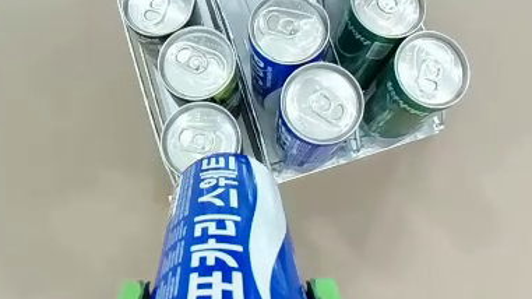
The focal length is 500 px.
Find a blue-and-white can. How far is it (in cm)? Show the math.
Pixel: (289, 25)
Opposite edges: (251, 16), (301, 64)
Size in the image = √((301 - 251)² + (64 - 16)²) = 69 px
True size ≈ 4.5 cm
Distance from the camera = focal length · true size / size in the image = 500 · 4.5 / 69 = 32.6 cm
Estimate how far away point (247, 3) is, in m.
0.461
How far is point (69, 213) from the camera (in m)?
0.443
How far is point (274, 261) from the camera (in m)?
0.138
